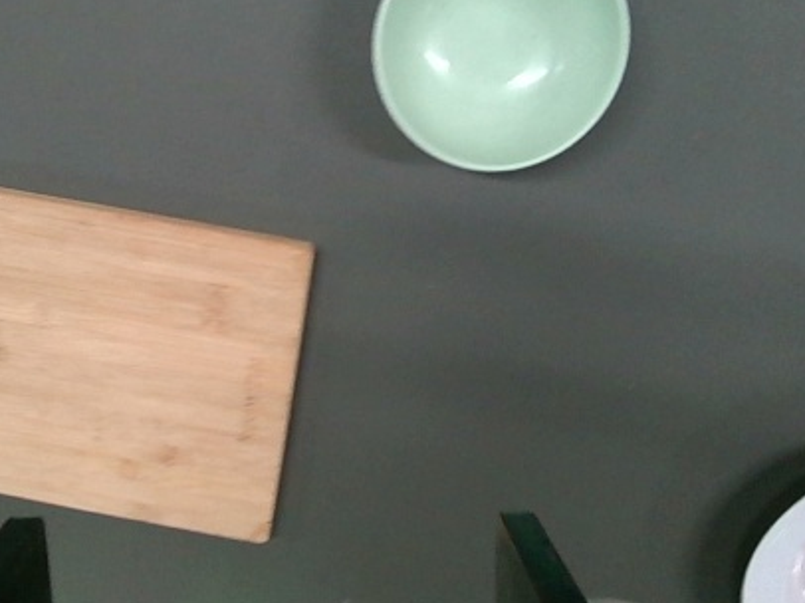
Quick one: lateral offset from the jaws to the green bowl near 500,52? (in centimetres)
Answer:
right 11.5 cm
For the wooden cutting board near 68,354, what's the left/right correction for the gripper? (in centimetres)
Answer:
left 17.1 cm
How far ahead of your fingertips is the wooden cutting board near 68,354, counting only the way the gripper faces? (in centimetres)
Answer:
roughly 37.8 cm
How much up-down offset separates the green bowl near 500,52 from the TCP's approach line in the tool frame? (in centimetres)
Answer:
up 16.8 cm
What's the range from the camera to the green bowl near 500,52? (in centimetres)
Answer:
roughly 45.5 cm
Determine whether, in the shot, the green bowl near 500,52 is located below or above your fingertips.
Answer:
above
